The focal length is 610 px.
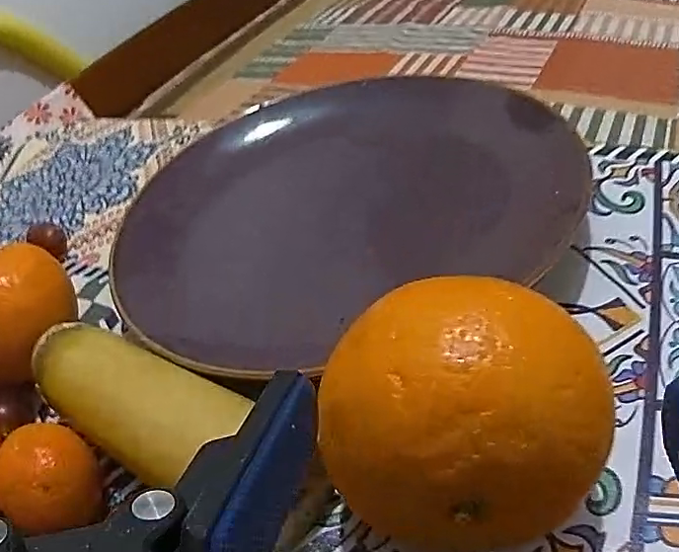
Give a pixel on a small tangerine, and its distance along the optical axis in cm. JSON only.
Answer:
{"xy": [45, 478], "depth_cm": 15.7}

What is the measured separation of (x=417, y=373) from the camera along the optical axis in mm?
111

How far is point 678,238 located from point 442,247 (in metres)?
0.09

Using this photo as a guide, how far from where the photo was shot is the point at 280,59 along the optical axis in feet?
3.04

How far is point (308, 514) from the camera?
0.16 metres

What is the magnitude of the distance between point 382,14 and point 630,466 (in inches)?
38.82

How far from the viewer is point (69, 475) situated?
0.530ft

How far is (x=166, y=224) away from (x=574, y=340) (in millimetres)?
194

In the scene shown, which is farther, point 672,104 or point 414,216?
point 672,104

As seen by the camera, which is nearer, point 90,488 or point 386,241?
point 90,488

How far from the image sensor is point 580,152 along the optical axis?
21.5cm

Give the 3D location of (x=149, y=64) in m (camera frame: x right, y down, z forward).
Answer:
(-0.317, -0.323, 0.905)

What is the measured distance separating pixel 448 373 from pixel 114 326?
178 mm

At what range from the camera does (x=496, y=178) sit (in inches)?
9.41

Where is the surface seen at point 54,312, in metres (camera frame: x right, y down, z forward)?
(-0.111, 0.015, 0.217)

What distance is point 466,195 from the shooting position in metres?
0.24

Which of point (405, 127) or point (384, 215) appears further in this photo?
point (405, 127)

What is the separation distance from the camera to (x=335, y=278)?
22.2 cm

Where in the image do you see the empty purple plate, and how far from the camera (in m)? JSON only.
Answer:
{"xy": [346, 211], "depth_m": 0.252}
